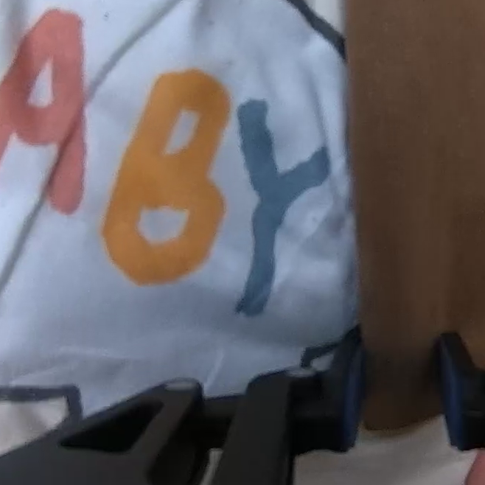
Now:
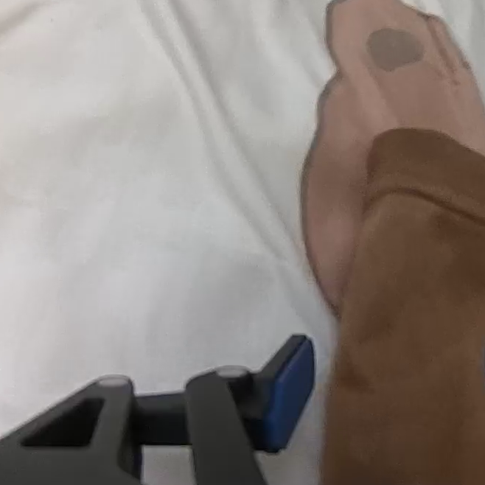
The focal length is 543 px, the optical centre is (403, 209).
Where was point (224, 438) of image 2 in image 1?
on the gripper
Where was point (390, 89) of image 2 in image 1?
out of view
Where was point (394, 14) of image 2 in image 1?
out of view
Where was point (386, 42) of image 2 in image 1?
out of view
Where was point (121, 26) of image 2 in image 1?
out of view
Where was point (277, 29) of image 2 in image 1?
out of view
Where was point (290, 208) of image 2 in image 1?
out of view
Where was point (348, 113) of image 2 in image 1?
out of view
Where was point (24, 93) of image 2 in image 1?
out of view
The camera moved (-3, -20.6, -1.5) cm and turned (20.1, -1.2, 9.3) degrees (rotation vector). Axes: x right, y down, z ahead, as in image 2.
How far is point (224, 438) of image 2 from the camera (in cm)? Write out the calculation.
In image 1: it moves with the camera, so can't triangulate
Estimated depth ≈ 7.4 cm
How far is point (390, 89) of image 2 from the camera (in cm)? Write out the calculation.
In image 1: out of view, so can't triangulate
Estimated depth ≈ 24.5 cm
